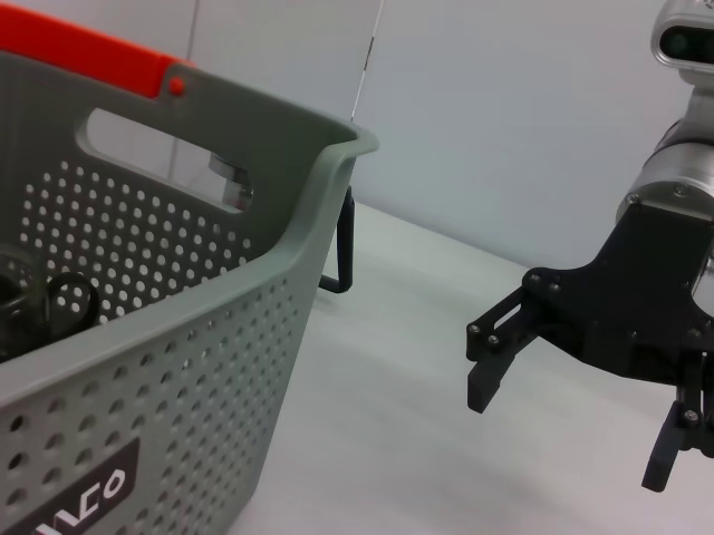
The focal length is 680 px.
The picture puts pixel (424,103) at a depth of 87 cm.
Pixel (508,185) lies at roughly 86 cm from the camera.
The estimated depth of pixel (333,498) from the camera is 37 cm.
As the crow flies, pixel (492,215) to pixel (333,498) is 57 cm.
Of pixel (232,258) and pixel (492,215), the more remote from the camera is pixel (492,215).
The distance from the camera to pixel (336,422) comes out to 43 cm.
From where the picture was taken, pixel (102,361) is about 15 cm away.
